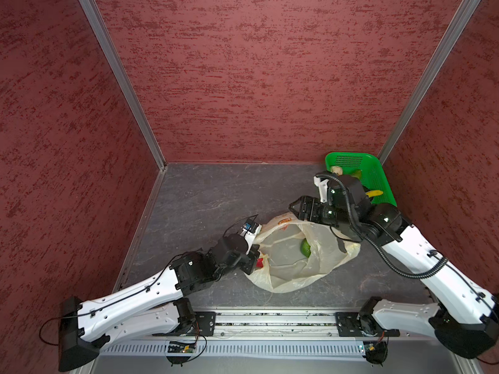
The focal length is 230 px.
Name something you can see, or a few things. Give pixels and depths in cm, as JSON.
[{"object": "aluminium base rail", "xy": [308, 324], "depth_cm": 76.6}, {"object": "perforated cable duct", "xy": [153, 349], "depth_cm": 71.2}]
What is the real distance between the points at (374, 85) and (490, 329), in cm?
86.6
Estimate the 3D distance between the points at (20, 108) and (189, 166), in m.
0.73
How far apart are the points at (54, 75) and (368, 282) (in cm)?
119.9
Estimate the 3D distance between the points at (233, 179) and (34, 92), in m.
0.77
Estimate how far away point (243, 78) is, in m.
0.90
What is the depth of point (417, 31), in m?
0.79
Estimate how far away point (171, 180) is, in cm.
116.9
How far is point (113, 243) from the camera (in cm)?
86.8
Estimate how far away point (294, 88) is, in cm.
93.6
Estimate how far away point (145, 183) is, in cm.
111.3
